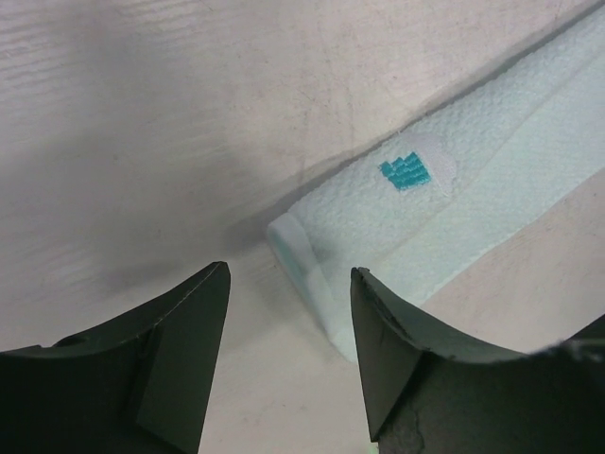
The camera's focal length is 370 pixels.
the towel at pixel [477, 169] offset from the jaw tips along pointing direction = 3.3 in
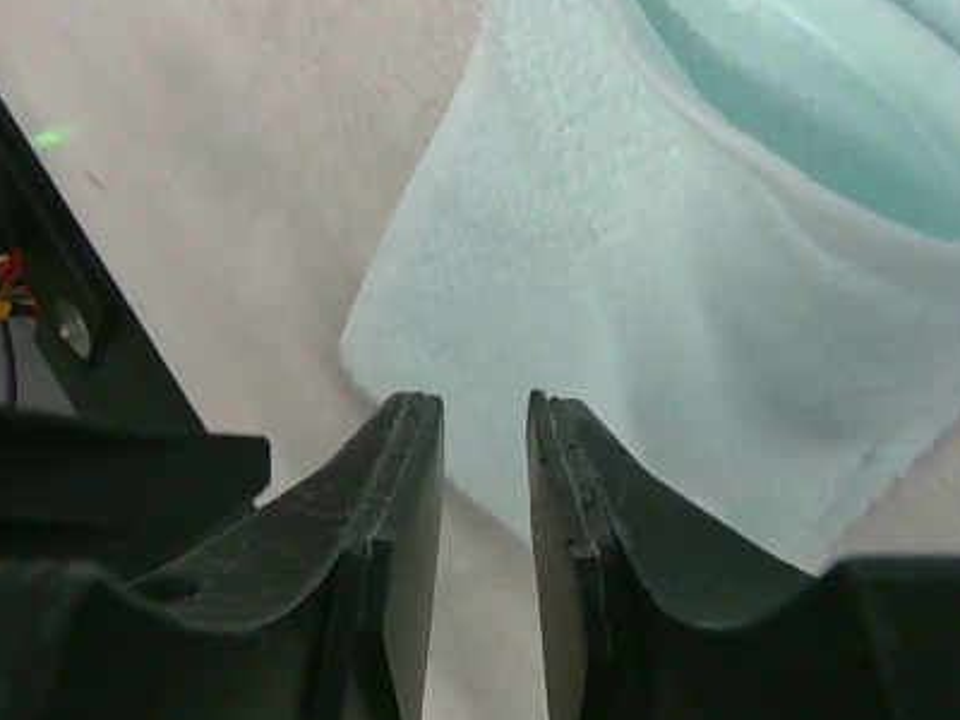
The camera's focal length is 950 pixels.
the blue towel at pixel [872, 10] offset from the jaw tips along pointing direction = 1.8 in
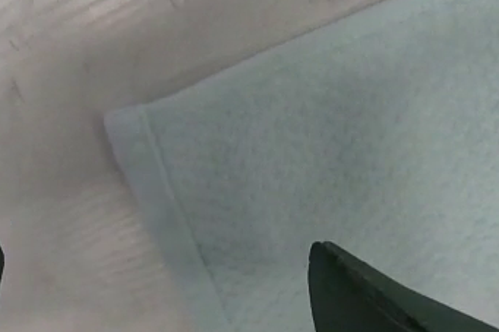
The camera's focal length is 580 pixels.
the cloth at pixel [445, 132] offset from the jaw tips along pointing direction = 1.3 in
